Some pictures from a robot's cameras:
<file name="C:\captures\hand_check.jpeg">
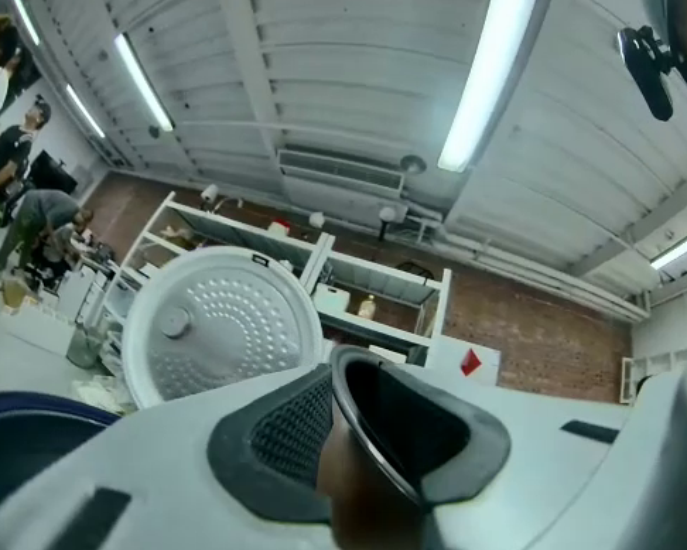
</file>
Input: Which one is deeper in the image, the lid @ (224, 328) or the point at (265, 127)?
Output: point at (265, 127)
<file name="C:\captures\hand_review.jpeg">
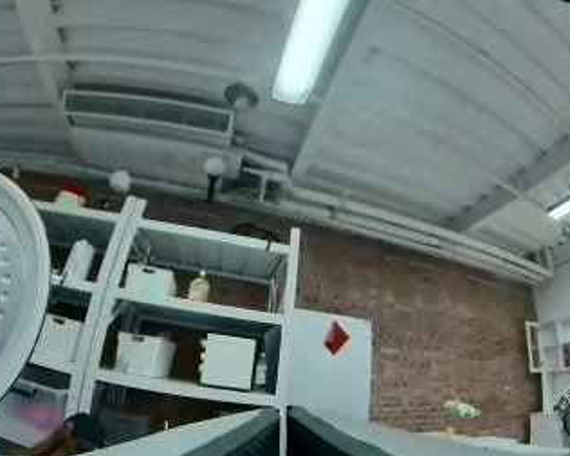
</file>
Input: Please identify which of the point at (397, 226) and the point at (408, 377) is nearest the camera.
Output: point at (408, 377)
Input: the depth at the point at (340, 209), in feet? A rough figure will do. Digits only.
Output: 8
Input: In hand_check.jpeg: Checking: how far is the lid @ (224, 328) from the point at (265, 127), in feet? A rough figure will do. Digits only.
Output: 7
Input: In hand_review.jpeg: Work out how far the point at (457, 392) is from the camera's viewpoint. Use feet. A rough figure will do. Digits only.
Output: 7
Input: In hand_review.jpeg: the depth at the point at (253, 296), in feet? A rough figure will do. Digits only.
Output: 7
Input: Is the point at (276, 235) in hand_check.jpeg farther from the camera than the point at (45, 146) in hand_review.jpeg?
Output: no
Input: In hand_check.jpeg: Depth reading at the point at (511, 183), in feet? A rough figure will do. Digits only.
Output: 5
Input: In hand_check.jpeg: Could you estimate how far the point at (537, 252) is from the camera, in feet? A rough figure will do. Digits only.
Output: 7
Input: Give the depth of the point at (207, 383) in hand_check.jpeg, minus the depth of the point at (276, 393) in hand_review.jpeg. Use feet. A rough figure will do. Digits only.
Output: -3
